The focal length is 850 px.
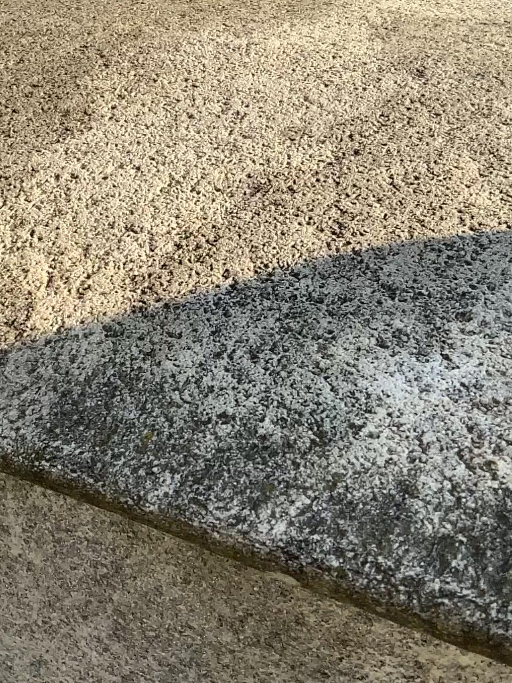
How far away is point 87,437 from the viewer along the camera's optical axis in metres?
0.51

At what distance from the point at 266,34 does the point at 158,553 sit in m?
0.73

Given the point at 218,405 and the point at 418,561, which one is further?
the point at 218,405

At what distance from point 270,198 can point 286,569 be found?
0.36 metres

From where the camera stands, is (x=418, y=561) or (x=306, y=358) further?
(x=306, y=358)

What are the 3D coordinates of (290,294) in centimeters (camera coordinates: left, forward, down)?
(-2, 61, -3)

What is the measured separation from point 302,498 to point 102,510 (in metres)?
0.18

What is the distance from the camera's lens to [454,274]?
62cm

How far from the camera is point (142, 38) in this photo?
114 centimetres

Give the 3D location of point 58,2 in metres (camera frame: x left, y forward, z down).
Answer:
(0.32, 1.33, -0.55)

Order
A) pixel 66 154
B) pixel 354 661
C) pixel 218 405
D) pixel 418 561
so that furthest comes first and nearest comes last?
1. pixel 66 154
2. pixel 354 661
3. pixel 218 405
4. pixel 418 561

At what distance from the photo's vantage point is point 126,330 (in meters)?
0.59

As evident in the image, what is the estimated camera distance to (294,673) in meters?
0.71

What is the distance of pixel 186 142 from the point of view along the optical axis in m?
0.84

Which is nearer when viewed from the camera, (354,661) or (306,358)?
(306,358)

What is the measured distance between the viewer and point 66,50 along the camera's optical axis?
3.62 ft

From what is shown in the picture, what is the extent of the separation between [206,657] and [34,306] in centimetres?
36

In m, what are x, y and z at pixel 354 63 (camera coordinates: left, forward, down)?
(-0.12, 1.01, -0.34)

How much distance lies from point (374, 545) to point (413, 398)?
4.3 inches

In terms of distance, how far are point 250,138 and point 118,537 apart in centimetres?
40

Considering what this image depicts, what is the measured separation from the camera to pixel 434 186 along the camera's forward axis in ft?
2.42

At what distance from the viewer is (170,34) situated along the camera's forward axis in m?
1.15

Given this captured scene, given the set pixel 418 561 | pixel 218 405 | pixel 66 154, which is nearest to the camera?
pixel 418 561
